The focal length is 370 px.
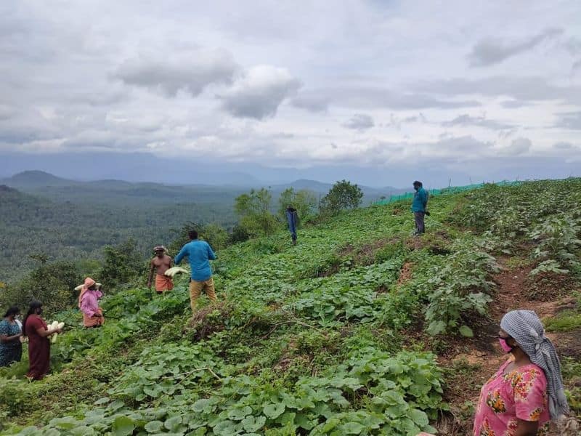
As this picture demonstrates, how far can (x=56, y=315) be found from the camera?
512 inches

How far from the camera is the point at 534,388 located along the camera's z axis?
93.8 inches

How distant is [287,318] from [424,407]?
3.39 m

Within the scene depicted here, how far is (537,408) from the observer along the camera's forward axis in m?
2.36

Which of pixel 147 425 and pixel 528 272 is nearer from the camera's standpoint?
pixel 147 425

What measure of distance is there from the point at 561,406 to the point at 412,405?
5.43 feet

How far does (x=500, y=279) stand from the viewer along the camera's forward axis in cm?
784

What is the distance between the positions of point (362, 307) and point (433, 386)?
2623 mm

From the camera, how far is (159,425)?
12.6 feet

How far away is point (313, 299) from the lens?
7.39m

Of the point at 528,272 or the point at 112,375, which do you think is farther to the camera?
the point at 528,272

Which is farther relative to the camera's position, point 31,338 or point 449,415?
point 31,338

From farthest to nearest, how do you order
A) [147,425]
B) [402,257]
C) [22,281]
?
[22,281] → [402,257] → [147,425]

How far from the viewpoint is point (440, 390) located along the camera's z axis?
403cm

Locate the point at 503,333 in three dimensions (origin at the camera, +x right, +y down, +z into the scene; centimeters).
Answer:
(147, 79, 258)

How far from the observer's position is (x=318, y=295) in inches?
304

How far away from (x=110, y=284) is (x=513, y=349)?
86.4ft

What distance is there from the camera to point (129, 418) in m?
3.86

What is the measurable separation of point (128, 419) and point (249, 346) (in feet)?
8.71

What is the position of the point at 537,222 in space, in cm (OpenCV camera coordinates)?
(746, 14, 1130)

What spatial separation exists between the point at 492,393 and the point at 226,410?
2603mm

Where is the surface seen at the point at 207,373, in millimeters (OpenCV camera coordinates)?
(-1175, 2201, 5297)

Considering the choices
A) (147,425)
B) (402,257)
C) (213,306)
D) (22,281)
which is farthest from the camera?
(22,281)
